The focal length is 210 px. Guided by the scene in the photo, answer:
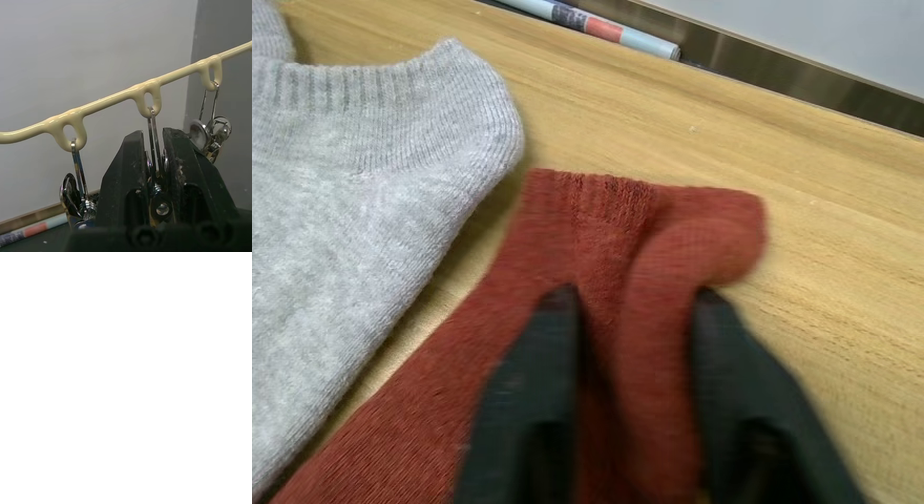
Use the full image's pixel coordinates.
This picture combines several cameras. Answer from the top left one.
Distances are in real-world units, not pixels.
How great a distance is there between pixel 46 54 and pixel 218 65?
27.47 inches

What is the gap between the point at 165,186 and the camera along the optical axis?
0.089m

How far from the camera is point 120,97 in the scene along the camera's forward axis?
10.7 centimetres

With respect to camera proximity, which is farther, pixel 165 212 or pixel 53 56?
pixel 53 56

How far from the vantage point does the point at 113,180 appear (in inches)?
2.73

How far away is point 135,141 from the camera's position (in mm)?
86

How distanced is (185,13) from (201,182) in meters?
0.917

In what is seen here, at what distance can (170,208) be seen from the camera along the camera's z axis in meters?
0.084

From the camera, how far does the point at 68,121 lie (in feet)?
0.344

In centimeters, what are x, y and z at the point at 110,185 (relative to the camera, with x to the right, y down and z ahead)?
(-0.5, 1.9, 6.8)

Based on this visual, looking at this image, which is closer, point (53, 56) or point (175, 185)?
point (175, 185)

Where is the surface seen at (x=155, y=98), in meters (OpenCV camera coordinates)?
(0.017, -0.015, 0.115)

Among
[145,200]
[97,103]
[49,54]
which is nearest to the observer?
[145,200]

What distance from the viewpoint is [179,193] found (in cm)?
6.6

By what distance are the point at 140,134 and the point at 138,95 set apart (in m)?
0.026

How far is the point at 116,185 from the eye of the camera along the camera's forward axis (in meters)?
0.067

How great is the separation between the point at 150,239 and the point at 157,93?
0.261ft

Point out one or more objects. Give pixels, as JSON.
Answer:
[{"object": "metal clip", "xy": [152, 141]}]
